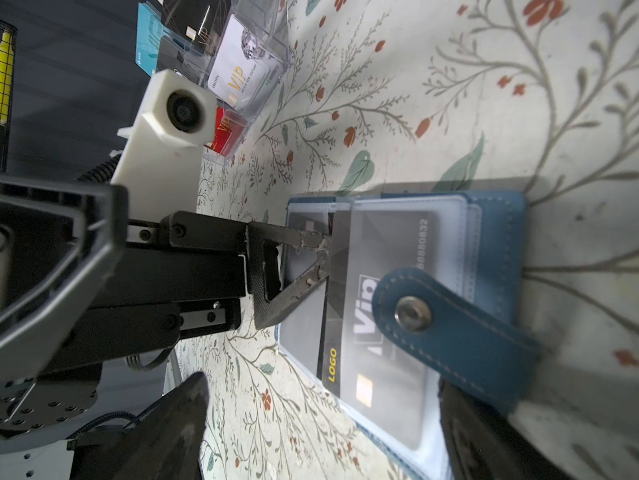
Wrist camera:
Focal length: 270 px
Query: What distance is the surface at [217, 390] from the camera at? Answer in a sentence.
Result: The surface at [217, 390] is at a depth of 13.1 in.
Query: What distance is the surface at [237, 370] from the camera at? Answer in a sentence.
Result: The surface at [237, 370] is at a depth of 11.2 in.
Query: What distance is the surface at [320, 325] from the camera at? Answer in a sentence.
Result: The surface at [320, 325] is at a depth of 5.9 in.
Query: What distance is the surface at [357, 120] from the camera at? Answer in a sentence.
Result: The surface at [357, 120] is at a depth of 6.2 in.
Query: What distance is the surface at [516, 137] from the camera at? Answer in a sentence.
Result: The surface at [516, 137] is at a depth of 3.5 in.
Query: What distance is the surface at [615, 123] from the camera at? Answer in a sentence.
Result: The surface at [615, 123] is at a depth of 2.7 in.
